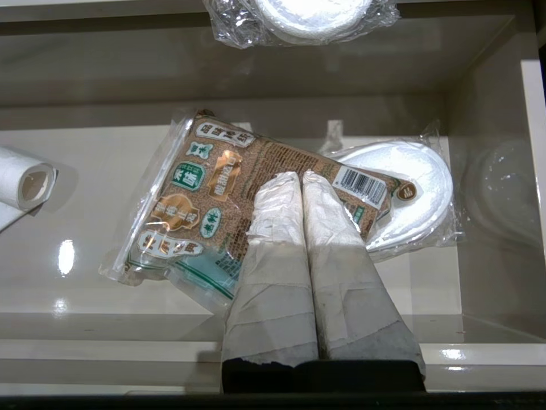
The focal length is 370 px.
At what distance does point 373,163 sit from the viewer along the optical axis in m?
0.411

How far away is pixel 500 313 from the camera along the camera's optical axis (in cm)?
36.2

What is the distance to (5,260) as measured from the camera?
0.458 m

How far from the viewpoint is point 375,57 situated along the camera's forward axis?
373 millimetres

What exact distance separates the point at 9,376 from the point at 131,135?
0.300m

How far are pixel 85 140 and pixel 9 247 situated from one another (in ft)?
0.532

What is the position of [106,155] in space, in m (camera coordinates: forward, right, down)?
(0.472, -0.212, -0.062)

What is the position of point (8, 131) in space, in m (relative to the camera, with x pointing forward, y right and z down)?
(0.484, -0.347, -0.096)

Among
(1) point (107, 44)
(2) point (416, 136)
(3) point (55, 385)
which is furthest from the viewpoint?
(2) point (416, 136)

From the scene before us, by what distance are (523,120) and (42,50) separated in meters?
0.430

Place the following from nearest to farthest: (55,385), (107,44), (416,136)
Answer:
(55,385) → (107,44) → (416,136)

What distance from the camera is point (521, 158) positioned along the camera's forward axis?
0.324 metres

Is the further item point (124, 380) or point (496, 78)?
point (496, 78)

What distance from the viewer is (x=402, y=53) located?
367 mm

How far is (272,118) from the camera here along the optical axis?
469 millimetres

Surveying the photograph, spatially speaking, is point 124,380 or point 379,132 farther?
point 379,132

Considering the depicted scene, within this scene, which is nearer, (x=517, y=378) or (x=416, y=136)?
(x=517, y=378)

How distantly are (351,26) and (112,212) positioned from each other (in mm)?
354

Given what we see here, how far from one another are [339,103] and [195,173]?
20.2 centimetres

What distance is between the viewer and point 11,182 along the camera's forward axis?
41.6 centimetres

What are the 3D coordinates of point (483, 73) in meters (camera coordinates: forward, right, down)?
(0.370, 0.206, -0.129)

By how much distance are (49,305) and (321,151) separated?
1.248ft

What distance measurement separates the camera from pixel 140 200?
1.468 feet
